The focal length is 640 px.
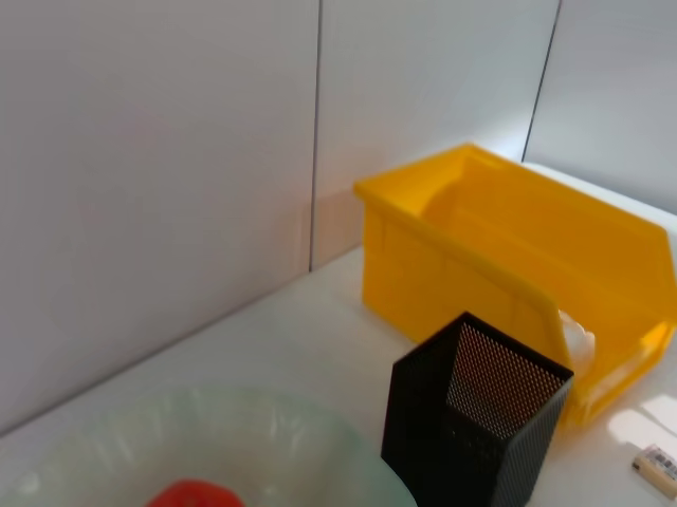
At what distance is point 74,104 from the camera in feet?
1.210

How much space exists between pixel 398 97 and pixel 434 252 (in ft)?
0.647

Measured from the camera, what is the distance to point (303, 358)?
20.05 inches

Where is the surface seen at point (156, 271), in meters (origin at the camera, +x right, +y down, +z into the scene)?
(-0.127, 0.011, 0.468)

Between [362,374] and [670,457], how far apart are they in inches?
8.50

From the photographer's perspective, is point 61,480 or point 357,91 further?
point 357,91

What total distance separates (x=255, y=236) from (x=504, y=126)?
40.2 cm

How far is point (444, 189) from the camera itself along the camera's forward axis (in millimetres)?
576

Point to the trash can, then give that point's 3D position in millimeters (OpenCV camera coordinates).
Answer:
(497, 243), at (148, -11, 573)

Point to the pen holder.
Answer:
[477, 421]

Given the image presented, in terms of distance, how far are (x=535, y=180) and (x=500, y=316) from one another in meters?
0.149

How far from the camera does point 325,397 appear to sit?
47.5 centimetres

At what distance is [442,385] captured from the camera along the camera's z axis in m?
0.412

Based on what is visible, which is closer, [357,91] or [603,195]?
[357,91]

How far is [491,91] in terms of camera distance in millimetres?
729

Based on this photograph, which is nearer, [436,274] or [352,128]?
[436,274]

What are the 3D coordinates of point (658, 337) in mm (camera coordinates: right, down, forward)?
(234, 58, 466)

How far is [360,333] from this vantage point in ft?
1.768

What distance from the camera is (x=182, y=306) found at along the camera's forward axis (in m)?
0.505
